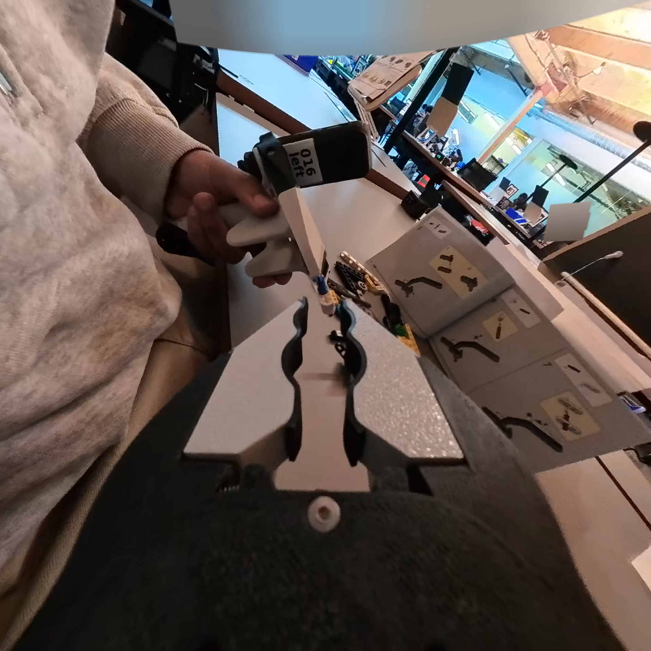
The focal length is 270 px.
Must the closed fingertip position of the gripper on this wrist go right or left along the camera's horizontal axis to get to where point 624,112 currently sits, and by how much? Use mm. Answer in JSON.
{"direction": "right", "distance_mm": 4784}

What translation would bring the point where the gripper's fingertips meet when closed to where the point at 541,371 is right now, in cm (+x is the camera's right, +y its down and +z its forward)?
(23.2, 6.4, 14.1)

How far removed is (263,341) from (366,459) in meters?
0.052

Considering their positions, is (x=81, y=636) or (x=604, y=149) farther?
(x=604, y=149)

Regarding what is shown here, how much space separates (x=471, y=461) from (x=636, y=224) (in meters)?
0.642

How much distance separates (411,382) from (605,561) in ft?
1.362

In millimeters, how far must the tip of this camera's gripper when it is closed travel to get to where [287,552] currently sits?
120

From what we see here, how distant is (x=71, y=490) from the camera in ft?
0.450

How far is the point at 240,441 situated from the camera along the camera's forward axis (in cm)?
6.6

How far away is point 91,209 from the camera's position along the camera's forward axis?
0.136 metres

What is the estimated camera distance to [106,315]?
0.127 meters

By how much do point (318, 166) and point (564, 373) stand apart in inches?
12.72

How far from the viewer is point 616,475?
1.455ft

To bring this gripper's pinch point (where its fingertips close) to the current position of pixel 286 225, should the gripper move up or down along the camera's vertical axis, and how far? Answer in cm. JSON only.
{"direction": "up", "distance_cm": 5.0}

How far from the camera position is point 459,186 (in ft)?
8.445

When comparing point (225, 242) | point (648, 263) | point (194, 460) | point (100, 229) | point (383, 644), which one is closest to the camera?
point (383, 644)

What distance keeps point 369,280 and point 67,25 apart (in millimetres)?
330

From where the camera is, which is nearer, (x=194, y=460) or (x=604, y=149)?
(x=194, y=460)

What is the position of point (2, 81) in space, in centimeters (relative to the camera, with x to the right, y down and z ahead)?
(-10.1, -7.7, 8.6)

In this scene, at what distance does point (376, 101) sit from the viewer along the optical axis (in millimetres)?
1064

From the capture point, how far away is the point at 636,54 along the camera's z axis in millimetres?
3723

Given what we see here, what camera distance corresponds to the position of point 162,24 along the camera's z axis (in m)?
0.638

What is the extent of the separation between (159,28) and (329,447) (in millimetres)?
998

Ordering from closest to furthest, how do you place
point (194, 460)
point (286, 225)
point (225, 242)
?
point (194, 460), point (286, 225), point (225, 242)

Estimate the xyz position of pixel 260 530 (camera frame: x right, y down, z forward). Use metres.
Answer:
(-0.011, 0.036, 0.048)

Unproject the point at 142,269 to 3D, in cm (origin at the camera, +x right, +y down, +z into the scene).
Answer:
(-9.3, -2.9, 13.9)

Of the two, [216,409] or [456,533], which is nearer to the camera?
[456,533]
